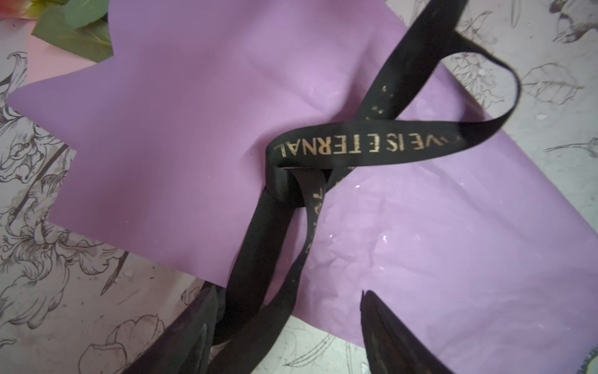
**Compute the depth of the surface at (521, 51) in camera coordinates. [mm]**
About 174 mm.

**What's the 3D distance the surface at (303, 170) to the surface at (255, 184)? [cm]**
About 3.7 cm.

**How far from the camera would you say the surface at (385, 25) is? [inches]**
About 5.3 in.

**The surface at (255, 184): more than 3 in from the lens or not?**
Yes.

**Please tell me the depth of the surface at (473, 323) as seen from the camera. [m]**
About 0.126 m.

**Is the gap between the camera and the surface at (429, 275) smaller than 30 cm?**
Yes.

